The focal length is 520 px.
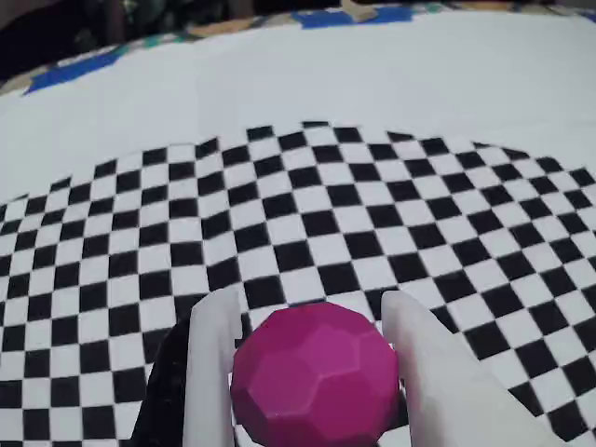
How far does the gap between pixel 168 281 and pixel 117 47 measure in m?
0.374

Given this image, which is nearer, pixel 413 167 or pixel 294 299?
pixel 294 299

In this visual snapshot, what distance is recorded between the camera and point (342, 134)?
0.367 metres

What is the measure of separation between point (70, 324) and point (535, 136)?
356mm

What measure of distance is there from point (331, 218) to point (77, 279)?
16.1 centimetres

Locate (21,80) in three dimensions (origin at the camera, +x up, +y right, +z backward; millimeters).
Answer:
(171, -385, -488)

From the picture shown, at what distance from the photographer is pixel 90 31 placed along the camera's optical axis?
90.1 centimetres

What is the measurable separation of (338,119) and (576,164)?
0.188m

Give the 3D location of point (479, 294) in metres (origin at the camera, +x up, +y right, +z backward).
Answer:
(-0.040, 0.078, -0.265)

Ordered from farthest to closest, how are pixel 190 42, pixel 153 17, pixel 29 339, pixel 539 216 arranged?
1. pixel 153 17
2. pixel 190 42
3. pixel 539 216
4. pixel 29 339

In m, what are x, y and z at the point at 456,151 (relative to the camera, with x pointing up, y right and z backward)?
(0.049, 0.088, -0.357)

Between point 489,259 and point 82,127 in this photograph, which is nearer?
point 489,259

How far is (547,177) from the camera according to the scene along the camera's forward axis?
1.104ft

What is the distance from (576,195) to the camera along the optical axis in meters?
0.323

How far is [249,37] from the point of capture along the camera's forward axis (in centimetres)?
50.3

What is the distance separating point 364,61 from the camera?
45.6cm

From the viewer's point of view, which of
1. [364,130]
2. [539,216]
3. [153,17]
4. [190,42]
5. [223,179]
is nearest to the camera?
[539,216]

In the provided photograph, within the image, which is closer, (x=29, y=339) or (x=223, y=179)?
(x=29, y=339)

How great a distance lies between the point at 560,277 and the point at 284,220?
0.167 m

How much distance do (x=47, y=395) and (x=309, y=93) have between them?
0.311 meters

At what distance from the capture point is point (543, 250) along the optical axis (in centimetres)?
28.6

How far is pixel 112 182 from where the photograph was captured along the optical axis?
13.30 inches

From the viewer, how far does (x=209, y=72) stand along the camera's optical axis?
0.448 metres
